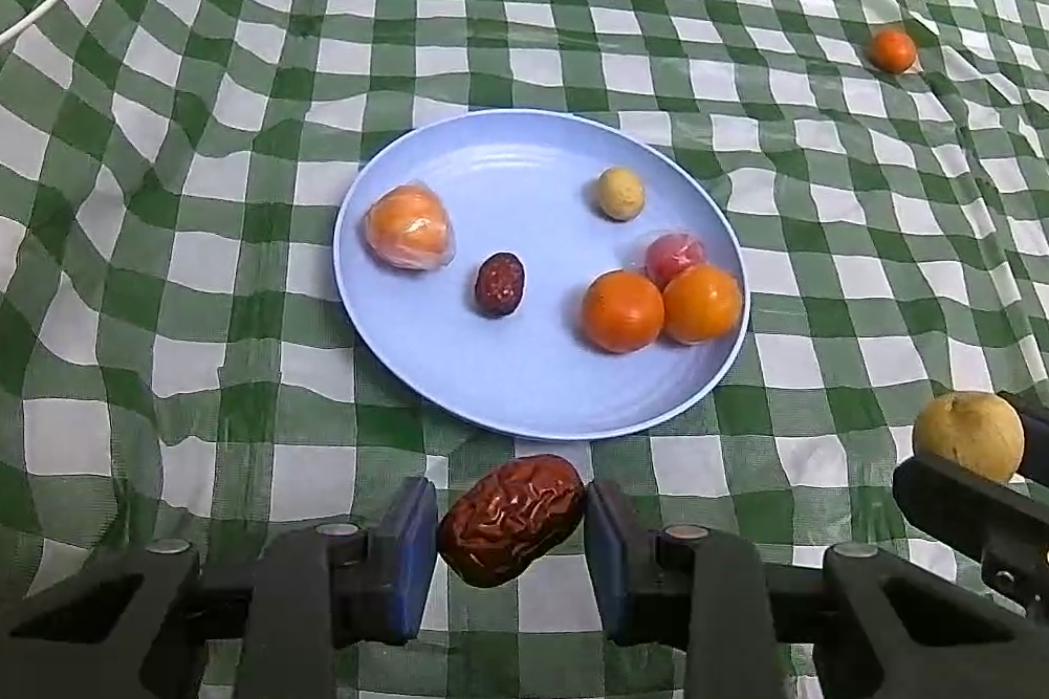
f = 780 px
Would nudging the small orange fruit at x=891, y=48 rightward in the camera's view give it more room from the small yellow fruit at x=620, y=191?
Yes.
Starting at the small orange fruit at x=891, y=48 in the picture, which direction, right or left, leads horizontally to the small yellow fruit at x=620, y=191?
Left.
